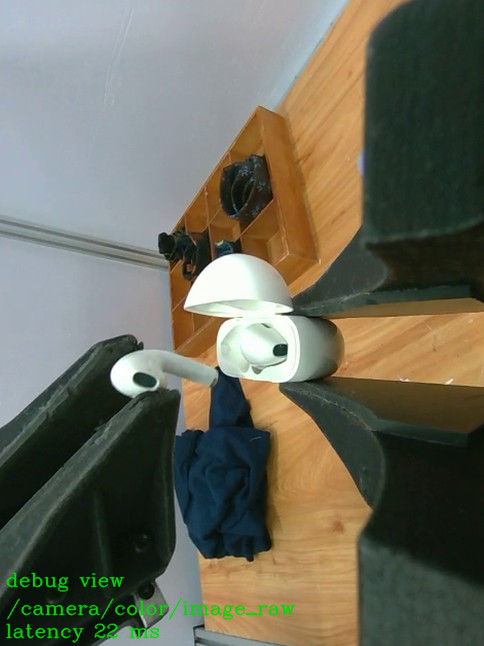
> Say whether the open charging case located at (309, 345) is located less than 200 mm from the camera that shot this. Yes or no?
Yes
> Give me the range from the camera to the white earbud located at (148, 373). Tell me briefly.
Around 108 mm.
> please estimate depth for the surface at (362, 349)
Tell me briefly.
About 425 mm from the camera.
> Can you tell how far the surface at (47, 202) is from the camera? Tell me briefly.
760 mm from the camera.
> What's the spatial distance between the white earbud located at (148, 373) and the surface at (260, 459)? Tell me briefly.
Around 437 mm.
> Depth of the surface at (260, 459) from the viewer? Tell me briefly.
Roughly 512 mm.
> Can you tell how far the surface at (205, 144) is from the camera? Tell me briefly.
It's 707 mm away.
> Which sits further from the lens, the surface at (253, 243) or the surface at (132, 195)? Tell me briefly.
That would be the surface at (132, 195).
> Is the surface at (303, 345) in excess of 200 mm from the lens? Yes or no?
No
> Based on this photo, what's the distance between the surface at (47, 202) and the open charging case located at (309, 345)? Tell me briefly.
approx 792 mm
